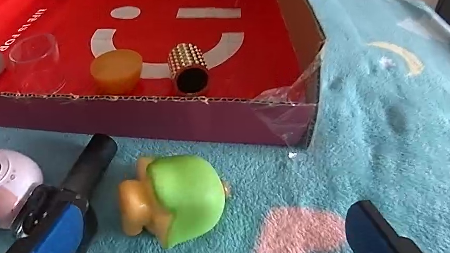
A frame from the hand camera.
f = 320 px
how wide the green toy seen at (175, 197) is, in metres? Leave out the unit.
0.046
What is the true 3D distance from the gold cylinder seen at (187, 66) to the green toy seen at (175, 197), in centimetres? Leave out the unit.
9.7
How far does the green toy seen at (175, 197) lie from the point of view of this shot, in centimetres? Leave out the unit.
12.5
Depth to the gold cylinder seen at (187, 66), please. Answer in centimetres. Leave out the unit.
19.9
